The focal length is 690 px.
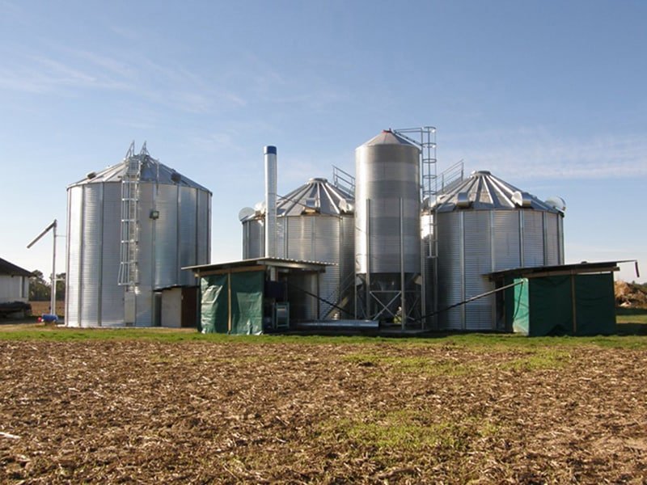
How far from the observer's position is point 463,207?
38.5 meters

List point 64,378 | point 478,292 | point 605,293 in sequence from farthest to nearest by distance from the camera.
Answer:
point 478,292, point 605,293, point 64,378

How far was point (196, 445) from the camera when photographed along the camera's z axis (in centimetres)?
1013

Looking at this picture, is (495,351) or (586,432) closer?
(586,432)

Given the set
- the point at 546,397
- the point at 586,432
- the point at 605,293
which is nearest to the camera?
the point at 586,432

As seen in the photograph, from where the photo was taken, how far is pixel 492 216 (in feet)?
125

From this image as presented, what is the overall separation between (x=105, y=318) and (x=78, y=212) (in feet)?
24.1

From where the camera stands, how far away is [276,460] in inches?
368

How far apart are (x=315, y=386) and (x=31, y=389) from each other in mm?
6449

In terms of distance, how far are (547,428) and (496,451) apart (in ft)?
5.99

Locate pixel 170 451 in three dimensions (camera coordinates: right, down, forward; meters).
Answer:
(-2.19, 2.98, 9.79)

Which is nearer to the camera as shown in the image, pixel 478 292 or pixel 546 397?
pixel 546 397

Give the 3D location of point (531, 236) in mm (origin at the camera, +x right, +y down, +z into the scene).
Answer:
(11607, -338, 38219)

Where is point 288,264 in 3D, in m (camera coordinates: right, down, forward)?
(-1.76, 1.11, 34.28)

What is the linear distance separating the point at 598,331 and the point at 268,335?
15.0 m

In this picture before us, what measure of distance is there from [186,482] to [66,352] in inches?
669

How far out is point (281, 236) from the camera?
40.9m

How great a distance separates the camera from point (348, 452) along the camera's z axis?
9.64 m

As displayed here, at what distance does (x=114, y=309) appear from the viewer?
141ft

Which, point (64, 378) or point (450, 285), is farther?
point (450, 285)

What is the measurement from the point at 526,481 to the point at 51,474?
5957 millimetres

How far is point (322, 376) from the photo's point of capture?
17078mm

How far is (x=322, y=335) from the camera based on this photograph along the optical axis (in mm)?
31547
